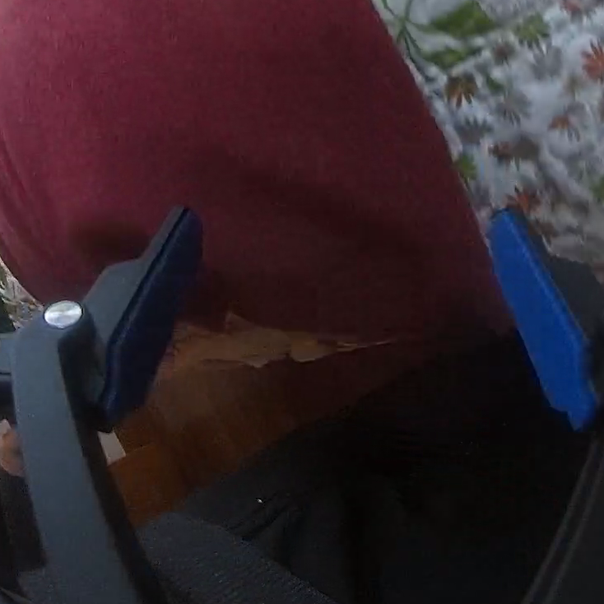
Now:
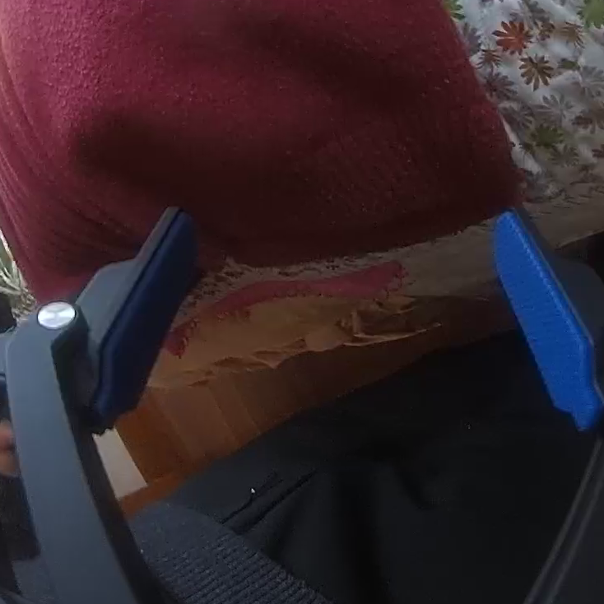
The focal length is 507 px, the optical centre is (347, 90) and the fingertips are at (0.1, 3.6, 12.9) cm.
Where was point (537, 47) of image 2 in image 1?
[546, 212]
